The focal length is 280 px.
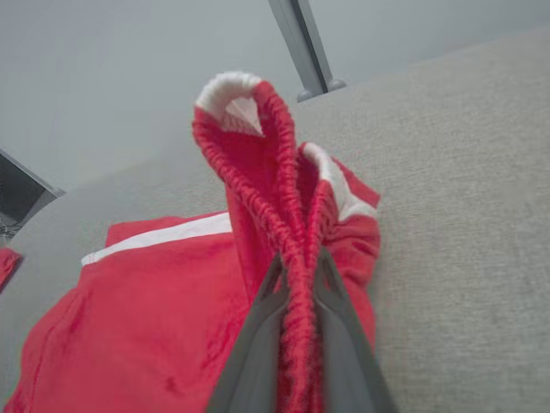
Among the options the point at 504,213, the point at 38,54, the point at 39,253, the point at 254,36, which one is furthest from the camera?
the point at 38,54

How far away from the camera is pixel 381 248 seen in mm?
154

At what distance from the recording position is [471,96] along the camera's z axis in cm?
21.1

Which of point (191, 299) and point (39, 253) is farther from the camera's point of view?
point (39, 253)

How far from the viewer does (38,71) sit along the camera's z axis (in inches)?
28.94

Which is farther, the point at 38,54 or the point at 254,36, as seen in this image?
the point at 38,54

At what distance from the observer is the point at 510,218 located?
0.437 feet

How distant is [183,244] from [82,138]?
0.850 m

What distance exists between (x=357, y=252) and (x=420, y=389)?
0.064 metres

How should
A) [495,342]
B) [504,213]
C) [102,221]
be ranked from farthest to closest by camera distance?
[102,221], [504,213], [495,342]

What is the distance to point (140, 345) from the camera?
0.184 meters

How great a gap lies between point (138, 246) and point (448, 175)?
0.243 m

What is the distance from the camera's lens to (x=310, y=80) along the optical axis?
65.1 centimetres

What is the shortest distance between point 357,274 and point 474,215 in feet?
0.240

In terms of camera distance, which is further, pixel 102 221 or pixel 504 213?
pixel 102 221

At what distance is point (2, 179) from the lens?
1.944m

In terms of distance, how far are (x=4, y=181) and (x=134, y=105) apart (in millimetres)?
1862

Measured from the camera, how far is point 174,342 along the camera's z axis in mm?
174

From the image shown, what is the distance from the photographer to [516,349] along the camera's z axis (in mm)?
100

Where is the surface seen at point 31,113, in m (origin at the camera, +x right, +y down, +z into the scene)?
(-0.674, -0.256, 0.836)

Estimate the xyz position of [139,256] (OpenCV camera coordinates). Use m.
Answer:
(-0.111, 0.041, 0.238)

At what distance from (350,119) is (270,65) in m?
0.442

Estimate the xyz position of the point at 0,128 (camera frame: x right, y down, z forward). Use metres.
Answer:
(-0.821, -0.232, 0.895)
